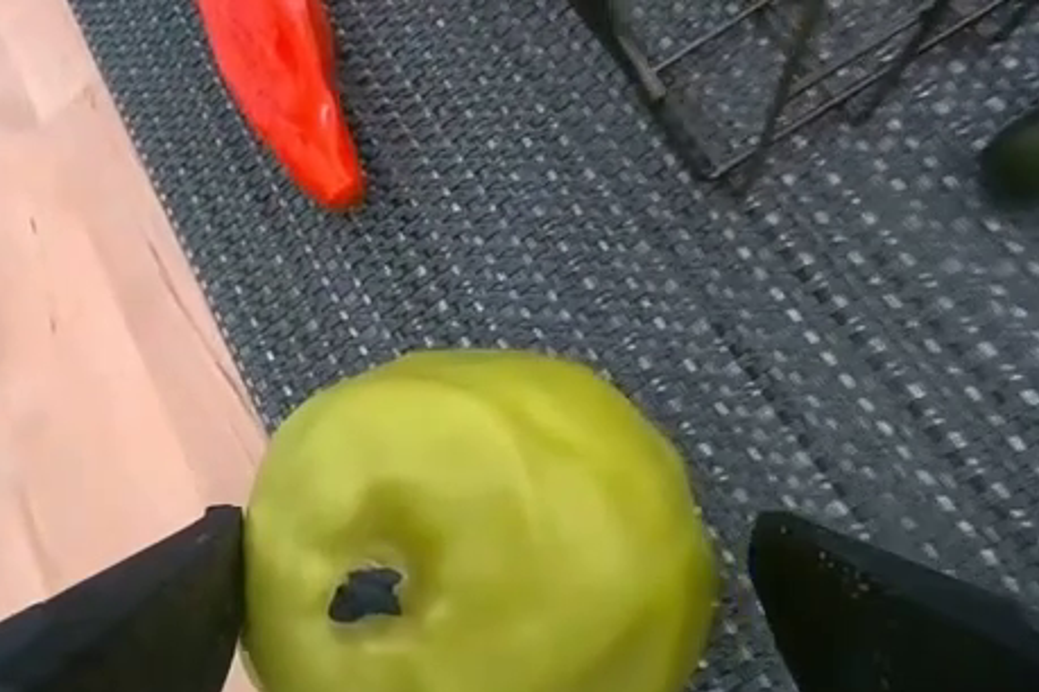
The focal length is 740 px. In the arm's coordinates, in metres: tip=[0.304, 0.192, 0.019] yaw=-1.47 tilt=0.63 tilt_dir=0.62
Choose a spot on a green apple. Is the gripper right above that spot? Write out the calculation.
Green apple: at (483, 575)
Where the gripper would land: (510, 535)
Error right in the picture: about 0.003 m
Error up in the picture: about -0.004 m
Picture right, in the arm's axes = (cos(yaw), sin(yaw)) = (cos(-1.47), sin(-1.47)) = (0.101, -0.995)
Picture up, in the arm's axes = (-sin(yaw), cos(yaw)) = (0.995, 0.101)
Move = error right * picture right + error up * picture up = 0.003 * (0.101, -0.995) + (-0.004) * (0.995, 0.101) = (-0.004, -0.003) m
Goal = tip + move = (0.304, 0.192) + (-0.004, -0.003) = (0.300, 0.189) m
Length of the move = sqrt((-0.004)^2 + (-0.003)^2) = 0.005 m
Lined up (within 0.02 m)? 0.005 < 0.02, so yes
